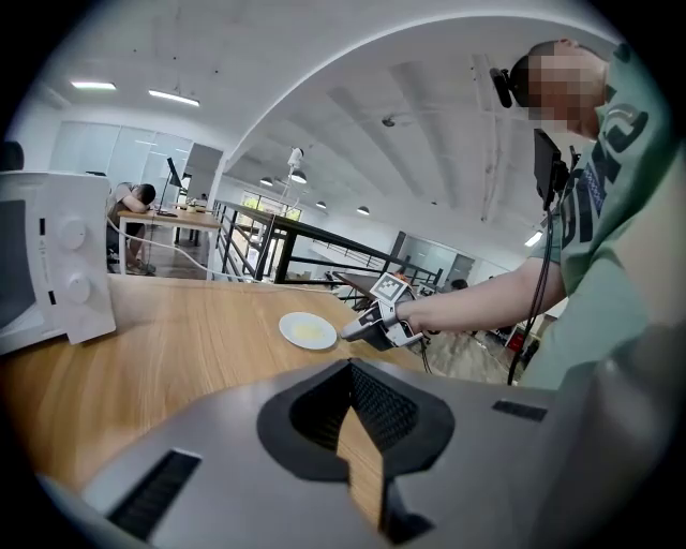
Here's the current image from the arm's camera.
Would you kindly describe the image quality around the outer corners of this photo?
The corners are dark and rounded off, as is typical of a fisheye lens.
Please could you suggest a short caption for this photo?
Gripper's view of a wooden tabletop indoors
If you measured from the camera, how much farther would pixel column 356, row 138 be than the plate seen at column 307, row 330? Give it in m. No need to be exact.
2.9 meters
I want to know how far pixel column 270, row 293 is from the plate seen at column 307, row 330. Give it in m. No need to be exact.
0.2 meters
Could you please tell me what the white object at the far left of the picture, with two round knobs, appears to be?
A microwave oven
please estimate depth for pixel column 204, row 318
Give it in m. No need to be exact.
0.3 meters
